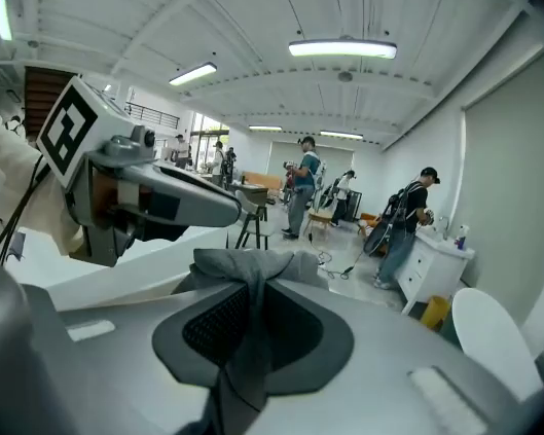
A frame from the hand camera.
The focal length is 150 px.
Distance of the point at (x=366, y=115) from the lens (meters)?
Maybe 2.964 m.
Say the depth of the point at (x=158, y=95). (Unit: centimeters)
251.0 cm from the camera.
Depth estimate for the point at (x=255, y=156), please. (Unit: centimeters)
I'd say 470.8 cm.
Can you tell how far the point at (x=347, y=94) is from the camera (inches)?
Roughly 92.4 in.
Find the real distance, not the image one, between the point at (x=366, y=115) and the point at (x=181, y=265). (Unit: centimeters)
Approximately 444.4 cm.
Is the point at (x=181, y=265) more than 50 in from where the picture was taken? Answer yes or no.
No
